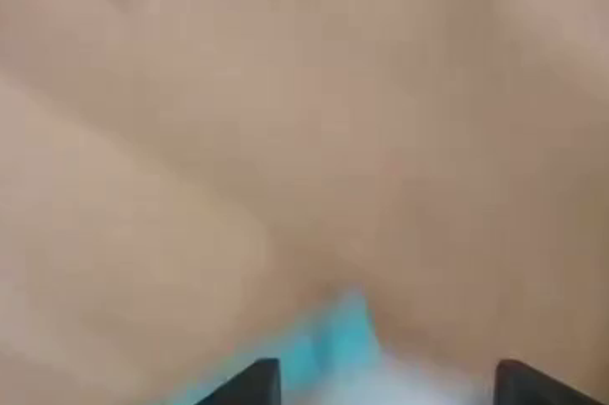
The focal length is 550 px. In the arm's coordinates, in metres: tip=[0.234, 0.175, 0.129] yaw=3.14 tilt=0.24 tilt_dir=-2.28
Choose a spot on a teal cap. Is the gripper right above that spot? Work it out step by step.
Teal cap: pixel (342, 336)
Where the gripper would land: (322, 273)
Offset right in the image ≈ 0.008 m
Offset up in the image ≈ -0.028 m
Image right, in the arm's axes = (cos(yaw), sin(yaw)) = (cos(3.14), sin(3.14)) = (-1.000, 0.002)
Image up, in the arm's axes = (-sin(yaw), cos(yaw)) = (-0.002, -1.000)
Move = offset right * image right + offset up * image up = 0.008 * (-1.000, 0.002) + (-0.028) * (-0.002, -1.000) = (-0.008, 0.028) m
Goal = tip + move = (0.234, 0.175) + (-0.008, 0.028) = (0.226, 0.203) m
Distance to move = sqrt((-0.008)^2 + 0.028^2) = 0.029 m
Lined up (within 0.02 m)? 0.029 >= 0.02, so no
